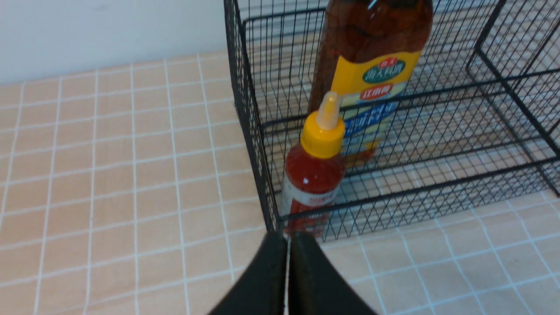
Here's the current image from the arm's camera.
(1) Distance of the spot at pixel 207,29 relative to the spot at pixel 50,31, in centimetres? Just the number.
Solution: 20.3
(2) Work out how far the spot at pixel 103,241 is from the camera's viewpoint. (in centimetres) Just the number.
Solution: 42.7
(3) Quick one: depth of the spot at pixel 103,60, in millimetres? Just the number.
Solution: 572
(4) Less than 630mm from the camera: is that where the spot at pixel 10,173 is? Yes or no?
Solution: yes
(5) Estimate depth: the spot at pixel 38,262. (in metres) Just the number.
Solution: 0.412
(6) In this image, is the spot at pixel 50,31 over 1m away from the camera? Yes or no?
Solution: no
